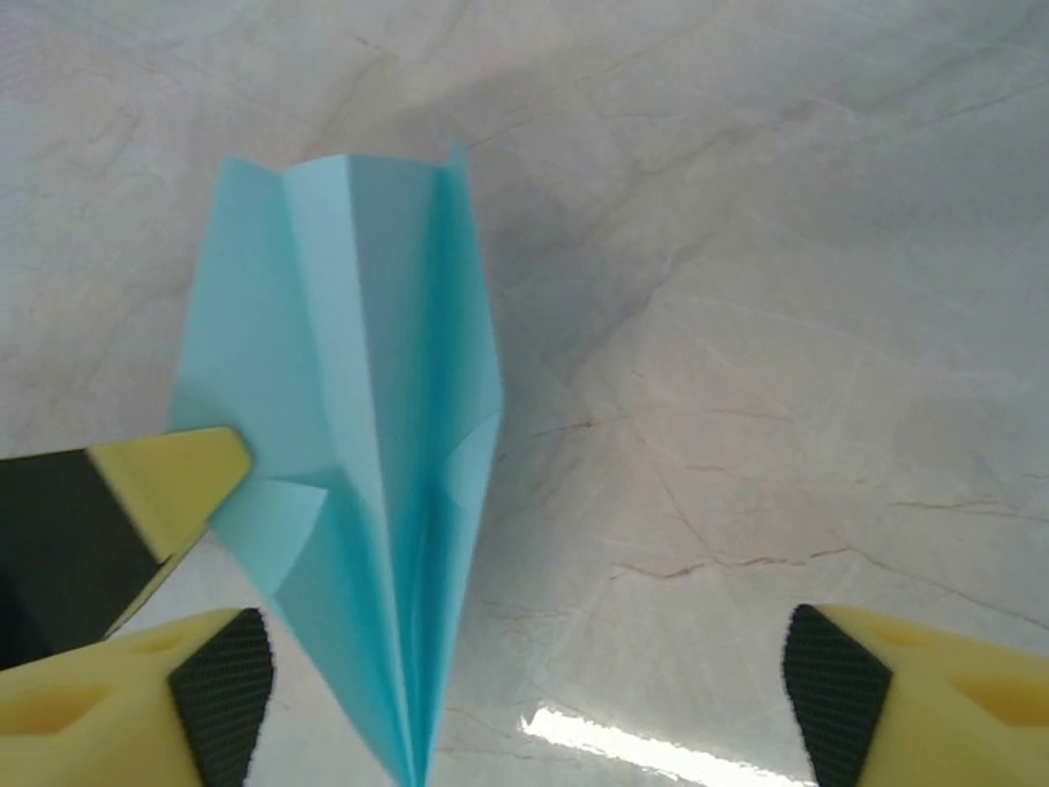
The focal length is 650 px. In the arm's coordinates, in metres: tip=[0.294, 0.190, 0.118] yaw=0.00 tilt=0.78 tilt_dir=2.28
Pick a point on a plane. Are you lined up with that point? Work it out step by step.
Plane: at (353, 476)
Going straight down, the gripper lands at: (731, 549)
Gap right in the image ≈ -0.097 m
Gap up in the image ≈ 0.022 m
Image right, in the arm's axes = (cos(yaw), sin(yaw)) = (cos(0.00), sin(0.00)) = (1.000, 0.000)
Image up, in the arm's axes = (-sin(yaw), cos(yaw)) = (0.000, 1.000)
Move = gap right × image right + gap up × image up = -0.097 × (1.000, 0.000) + 0.022 × (0.000, 1.000) = (-0.097, 0.022) m
Goal = tip + move = (0.294, 0.190) + (-0.097, 0.022) = (0.197, 0.212) m
Distance to move = √((-0.097)² + 0.022²) = 0.099 m
Lined up (within 0.02 m)? 0.099 ≥ 0.02, so no
